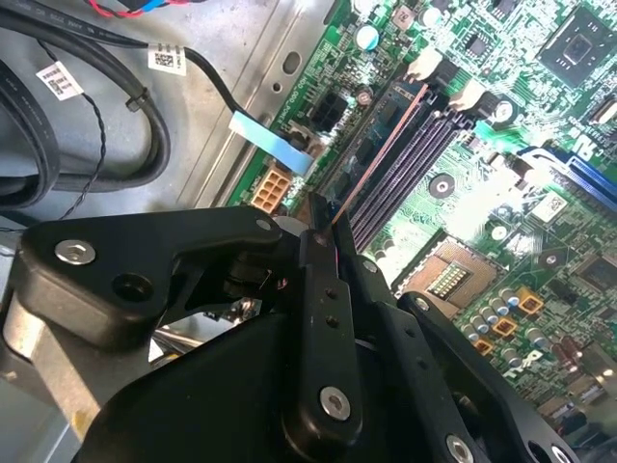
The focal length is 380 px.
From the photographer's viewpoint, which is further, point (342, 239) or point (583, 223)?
point (583, 223)

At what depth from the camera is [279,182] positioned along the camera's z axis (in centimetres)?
16.2

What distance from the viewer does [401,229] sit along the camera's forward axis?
185 mm

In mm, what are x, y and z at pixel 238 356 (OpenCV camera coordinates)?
(-13, 24, 73)

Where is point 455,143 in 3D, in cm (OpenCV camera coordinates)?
(6.4, -3.8, 16.6)

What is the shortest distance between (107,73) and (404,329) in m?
0.144

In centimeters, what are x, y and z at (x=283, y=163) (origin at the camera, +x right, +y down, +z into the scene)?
(-0.9, -2.6, 14.8)

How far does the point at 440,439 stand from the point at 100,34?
16.2 centimetres

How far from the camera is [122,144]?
17.8 cm

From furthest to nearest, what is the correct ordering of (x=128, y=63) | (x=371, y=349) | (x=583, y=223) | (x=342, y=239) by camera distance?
(x=583, y=223), (x=128, y=63), (x=342, y=239), (x=371, y=349)

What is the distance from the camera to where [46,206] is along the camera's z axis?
19.1 cm

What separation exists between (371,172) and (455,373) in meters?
0.095

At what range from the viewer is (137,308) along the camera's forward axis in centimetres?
6.7

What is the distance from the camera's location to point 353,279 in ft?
0.376

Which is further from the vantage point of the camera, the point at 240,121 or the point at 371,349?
the point at 240,121

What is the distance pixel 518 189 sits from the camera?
6.91 inches

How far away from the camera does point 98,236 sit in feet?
0.251

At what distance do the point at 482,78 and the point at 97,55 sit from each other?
0.493ft

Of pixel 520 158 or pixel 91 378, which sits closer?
pixel 91 378

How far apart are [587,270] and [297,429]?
0.661 ft

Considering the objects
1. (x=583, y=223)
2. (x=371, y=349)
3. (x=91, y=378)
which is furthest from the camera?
(x=583, y=223)

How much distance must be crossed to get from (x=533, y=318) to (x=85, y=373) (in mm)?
224

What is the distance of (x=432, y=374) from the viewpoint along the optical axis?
0.258 feet
